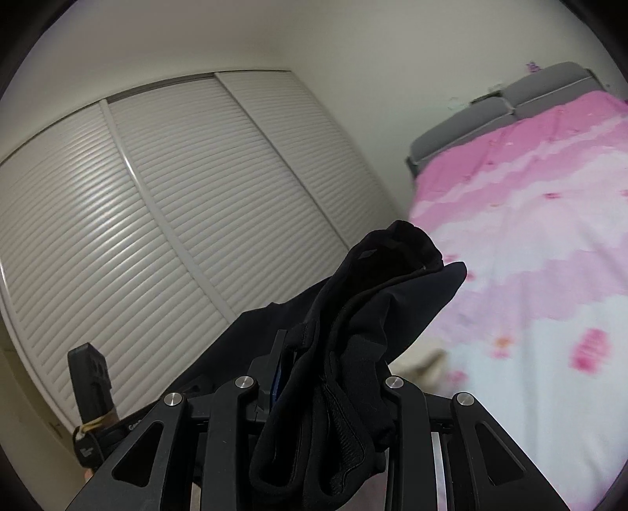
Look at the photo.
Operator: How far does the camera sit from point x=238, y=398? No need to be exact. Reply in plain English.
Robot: Point x=238, y=398 sits about 7 cm away.
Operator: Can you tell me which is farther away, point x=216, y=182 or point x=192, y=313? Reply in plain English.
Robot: I'd go with point x=216, y=182.
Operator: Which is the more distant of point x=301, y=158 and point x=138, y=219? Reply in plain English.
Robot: Point x=301, y=158 is further away.
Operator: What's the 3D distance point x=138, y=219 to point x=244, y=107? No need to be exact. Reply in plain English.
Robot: Straight line: 111 cm.
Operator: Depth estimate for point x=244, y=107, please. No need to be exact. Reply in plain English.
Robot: Maybe 137 cm.
